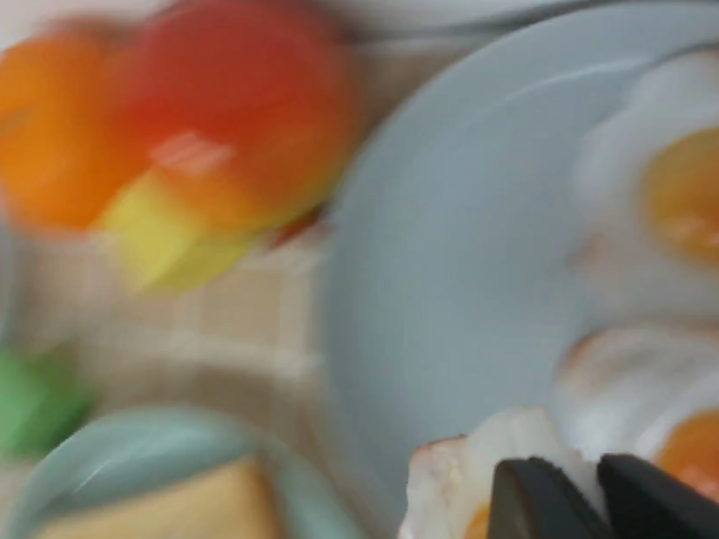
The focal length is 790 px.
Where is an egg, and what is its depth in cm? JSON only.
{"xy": [688, 159], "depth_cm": 21.6}
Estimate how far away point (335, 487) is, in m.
0.284
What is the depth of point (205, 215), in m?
0.246
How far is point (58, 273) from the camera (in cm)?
35.1
